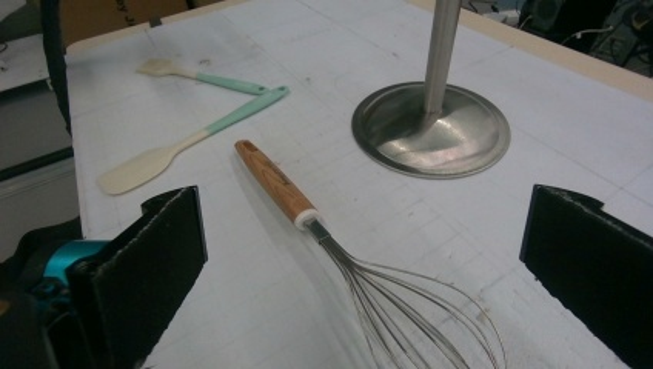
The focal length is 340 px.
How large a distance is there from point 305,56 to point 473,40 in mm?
221

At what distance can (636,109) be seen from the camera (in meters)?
0.316

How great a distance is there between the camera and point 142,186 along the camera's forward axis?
11.66 inches

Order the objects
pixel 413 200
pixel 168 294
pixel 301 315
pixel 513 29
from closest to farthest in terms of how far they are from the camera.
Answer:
pixel 168 294, pixel 301 315, pixel 413 200, pixel 513 29

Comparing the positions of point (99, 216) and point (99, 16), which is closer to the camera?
point (99, 216)

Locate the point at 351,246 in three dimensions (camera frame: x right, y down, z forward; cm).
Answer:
(1.8, 4.5, 23.8)

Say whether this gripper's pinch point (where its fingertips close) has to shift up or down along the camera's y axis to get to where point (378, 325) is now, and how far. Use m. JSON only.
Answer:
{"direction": "down", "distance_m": 0.078}

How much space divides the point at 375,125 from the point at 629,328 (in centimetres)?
27.2

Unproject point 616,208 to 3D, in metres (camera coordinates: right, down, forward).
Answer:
(0.211, 0.018, 0.242)

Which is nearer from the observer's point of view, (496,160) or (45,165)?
(496,160)

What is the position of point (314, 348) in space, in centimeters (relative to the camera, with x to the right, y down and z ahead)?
(-0.7, 9.6, 19.4)

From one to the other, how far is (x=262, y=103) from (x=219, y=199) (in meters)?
0.132

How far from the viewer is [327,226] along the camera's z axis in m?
0.252

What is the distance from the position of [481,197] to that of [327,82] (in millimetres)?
219

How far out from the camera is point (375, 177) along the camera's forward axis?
282mm

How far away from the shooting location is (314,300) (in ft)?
0.702

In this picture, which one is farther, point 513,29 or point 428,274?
point 513,29

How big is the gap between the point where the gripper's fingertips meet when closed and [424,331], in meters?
0.125

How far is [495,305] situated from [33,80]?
7.069 feet

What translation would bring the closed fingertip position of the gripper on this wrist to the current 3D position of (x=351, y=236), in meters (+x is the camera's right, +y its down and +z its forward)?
(0.009, 0.032, 0.132)

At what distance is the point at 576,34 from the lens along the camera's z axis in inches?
52.69

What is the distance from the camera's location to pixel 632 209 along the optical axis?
0.241 m

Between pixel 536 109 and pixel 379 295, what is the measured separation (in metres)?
0.253

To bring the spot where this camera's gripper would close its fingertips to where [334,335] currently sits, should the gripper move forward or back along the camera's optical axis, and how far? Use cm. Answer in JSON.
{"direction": "forward", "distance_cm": 8.6}

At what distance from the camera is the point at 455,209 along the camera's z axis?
0.253m

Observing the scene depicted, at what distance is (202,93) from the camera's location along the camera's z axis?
39.4 cm

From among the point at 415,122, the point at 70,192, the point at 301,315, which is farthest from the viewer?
the point at 70,192
